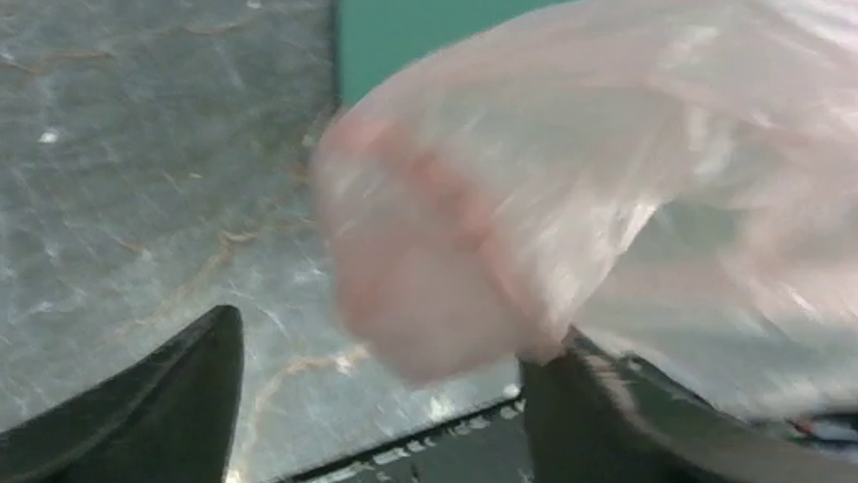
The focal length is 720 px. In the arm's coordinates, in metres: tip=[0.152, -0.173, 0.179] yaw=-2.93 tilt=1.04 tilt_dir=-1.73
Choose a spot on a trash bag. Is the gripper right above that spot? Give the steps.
Trash bag: pixel (734, 168)
Where the gripper would land: (377, 322)
Gap right in the image ~ 0.033 m
Gap up in the image ~ 0.027 m
Image right, in the arm's axes = (cos(yaw), sin(yaw)) = (cos(-2.93), sin(-2.93)) = (-0.978, -0.210)
Image up, in the arm's axes = (-sin(yaw), cos(yaw)) = (0.210, -0.978)
Move = gap right * image right + gap up * image up = 0.033 * (-0.978, -0.210) + 0.027 * (0.210, -0.978) = (-0.027, -0.033) m
New position = tip + move = (0.152, -0.173) + (-0.027, -0.033) = (0.125, -0.206) m
Length of the move = sqrt((-0.027)**2 + (-0.033)**2) = 0.043 m
Lined up (within 0.02 m)? 0.043 >= 0.02, so no
